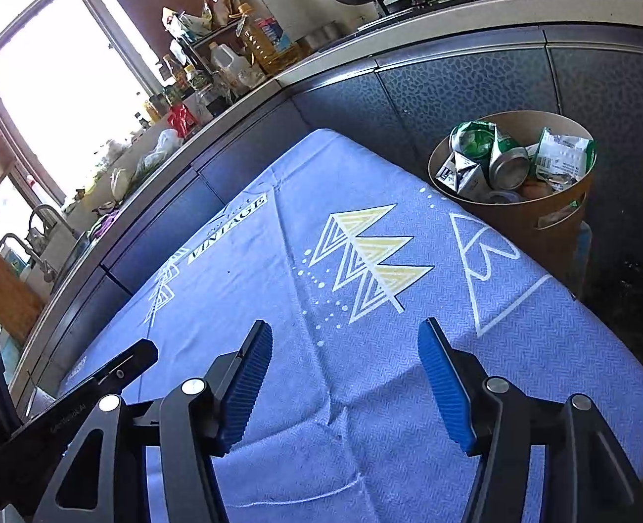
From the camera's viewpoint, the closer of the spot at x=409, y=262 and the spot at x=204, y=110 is the spot at x=409, y=262.
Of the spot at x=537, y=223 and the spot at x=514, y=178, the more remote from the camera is the spot at x=514, y=178.
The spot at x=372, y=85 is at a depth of 0.599 m.
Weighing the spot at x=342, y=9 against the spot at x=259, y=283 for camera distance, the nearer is the spot at x=259, y=283.
